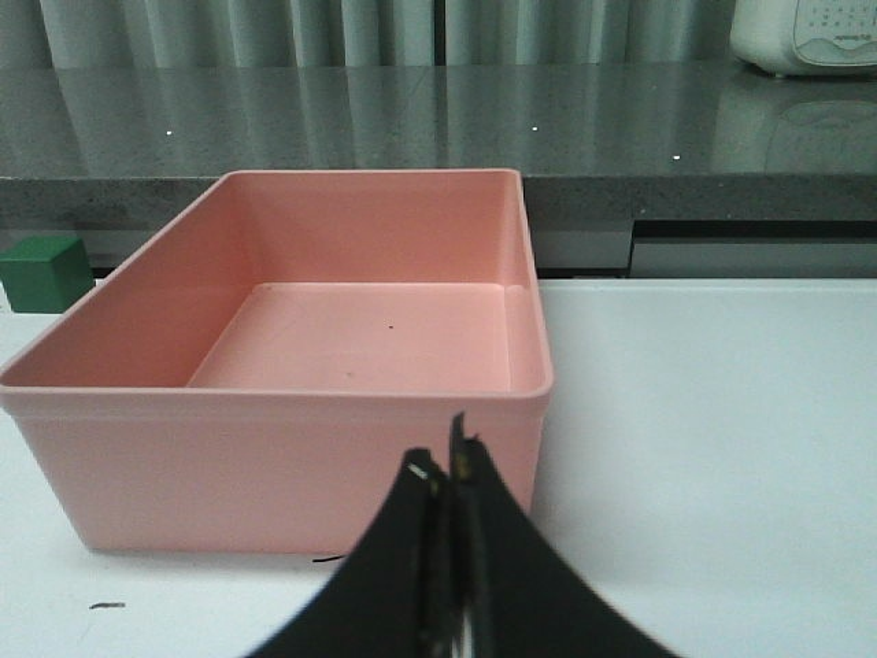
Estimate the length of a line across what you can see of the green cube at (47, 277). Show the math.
Real size ≈ 6.6 cm
Opposite edges: (47, 236), (47, 311)
Size in the image = 311 - 236 = 75 px
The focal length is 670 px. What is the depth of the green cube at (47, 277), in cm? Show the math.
Depth = focal length · real size / size in the image = 670 · 6.6 / 75 = 59.0 cm
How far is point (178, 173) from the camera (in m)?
0.587
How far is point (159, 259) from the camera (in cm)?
43.0
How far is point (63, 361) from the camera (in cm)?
33.5
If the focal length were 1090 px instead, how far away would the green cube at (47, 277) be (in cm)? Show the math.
Depth = focal length · real size / size in the image = 1090 · 6.6 / 75 = 95.9 cm
